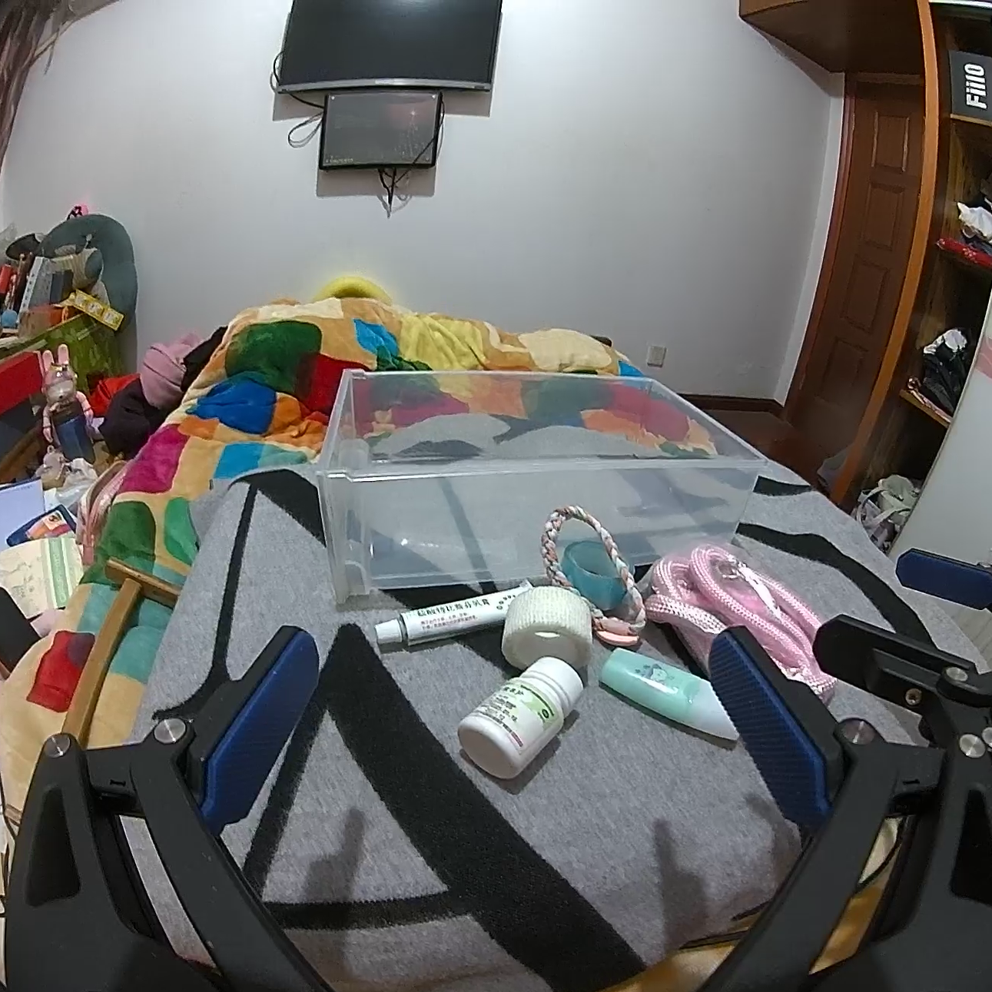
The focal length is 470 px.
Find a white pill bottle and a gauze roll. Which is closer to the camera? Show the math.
White pill bottle: at (521, 715), depth ≈ 15.5 cm
Gauze roll: at (546, 625), depth ≈ 18.7 cm
Depths: 15.5 < 18.7
Closer to the camera: white pill bottle
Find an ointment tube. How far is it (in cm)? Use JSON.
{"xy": [448, 619], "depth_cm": 21.5}
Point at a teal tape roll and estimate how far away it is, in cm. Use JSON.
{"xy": [594, 571], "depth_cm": 24.6}
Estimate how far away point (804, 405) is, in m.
2.097
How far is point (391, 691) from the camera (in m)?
0.188
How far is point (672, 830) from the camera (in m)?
0.138
